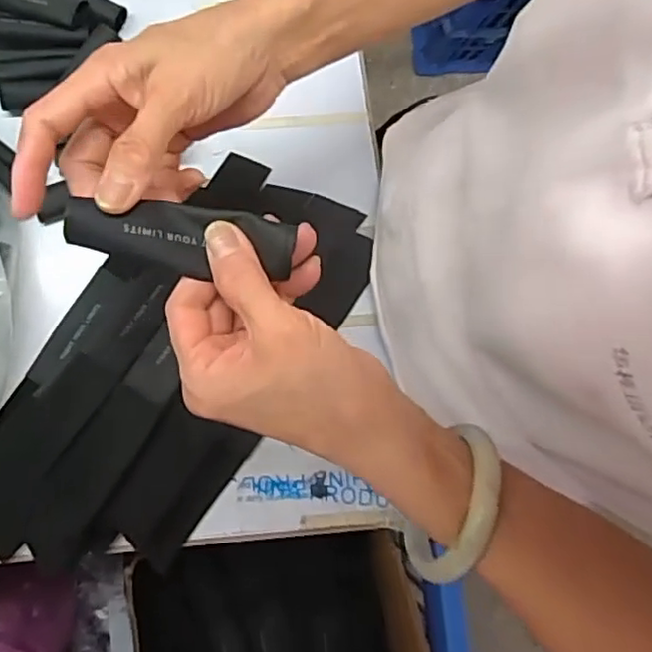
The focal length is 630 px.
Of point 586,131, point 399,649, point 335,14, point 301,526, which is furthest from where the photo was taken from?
point 399,649

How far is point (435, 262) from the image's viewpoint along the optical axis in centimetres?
44.9

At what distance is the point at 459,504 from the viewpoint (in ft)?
0.949

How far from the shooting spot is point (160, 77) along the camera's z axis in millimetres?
251

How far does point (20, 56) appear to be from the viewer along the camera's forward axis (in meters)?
0.469

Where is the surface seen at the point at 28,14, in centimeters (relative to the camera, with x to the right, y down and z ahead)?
(-24.8, -26.3, 46.1)

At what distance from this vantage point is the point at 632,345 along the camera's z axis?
0.755ft

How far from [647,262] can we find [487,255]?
11.9 cm

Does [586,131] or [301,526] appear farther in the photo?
[301,526]

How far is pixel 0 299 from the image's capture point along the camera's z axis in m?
0.419

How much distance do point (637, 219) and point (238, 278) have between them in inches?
5.61

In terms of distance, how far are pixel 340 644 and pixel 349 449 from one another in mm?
715

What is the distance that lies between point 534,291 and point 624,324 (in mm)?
60

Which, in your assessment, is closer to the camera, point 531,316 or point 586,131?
point 586,131

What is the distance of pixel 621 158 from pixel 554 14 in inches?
3.20

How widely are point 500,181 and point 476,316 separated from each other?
70mm

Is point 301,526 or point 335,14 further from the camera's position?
point 301,526

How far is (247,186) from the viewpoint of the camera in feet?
1.707

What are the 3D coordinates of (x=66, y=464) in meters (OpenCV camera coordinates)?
(-0.182, 0.095, 0.429)

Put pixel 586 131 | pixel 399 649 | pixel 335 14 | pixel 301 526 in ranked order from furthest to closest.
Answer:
pixel 399 649, pixel 301 526, pixel 335 14, pixel 586 131

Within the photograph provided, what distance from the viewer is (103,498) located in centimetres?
43.3

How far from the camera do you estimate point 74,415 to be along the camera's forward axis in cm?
43.8

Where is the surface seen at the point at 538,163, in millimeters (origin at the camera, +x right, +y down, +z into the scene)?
(88, -73, 293)
